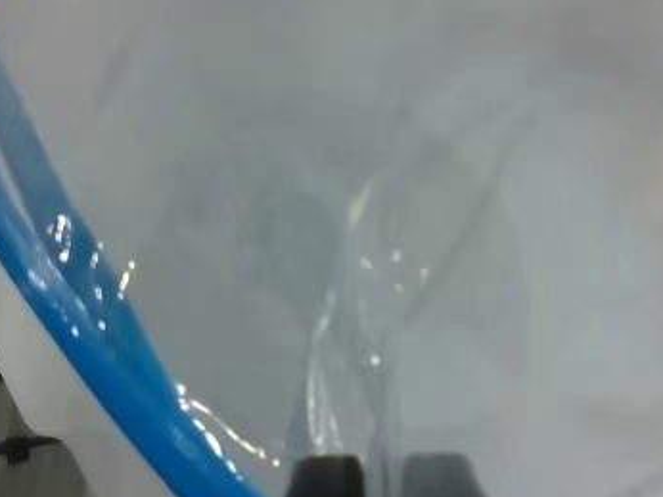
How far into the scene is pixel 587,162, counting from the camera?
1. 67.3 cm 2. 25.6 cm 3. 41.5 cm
2. 25.6 cm
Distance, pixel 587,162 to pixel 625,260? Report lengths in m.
0.024 m
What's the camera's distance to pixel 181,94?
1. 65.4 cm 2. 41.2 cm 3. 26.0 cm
2. 41.2 cm
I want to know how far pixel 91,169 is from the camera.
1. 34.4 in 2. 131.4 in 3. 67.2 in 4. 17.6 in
4. 17.6 in
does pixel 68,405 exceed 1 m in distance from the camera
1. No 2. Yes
1. No
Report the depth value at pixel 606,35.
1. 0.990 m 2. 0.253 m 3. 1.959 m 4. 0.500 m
2. 0.253 m
